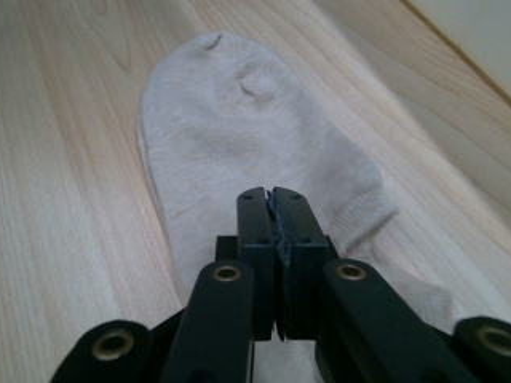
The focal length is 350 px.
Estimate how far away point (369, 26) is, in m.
0.182
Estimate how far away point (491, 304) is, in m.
0.124
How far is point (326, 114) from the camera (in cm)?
16.1
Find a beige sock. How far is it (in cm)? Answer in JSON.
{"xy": [238, 133], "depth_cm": 16.1}
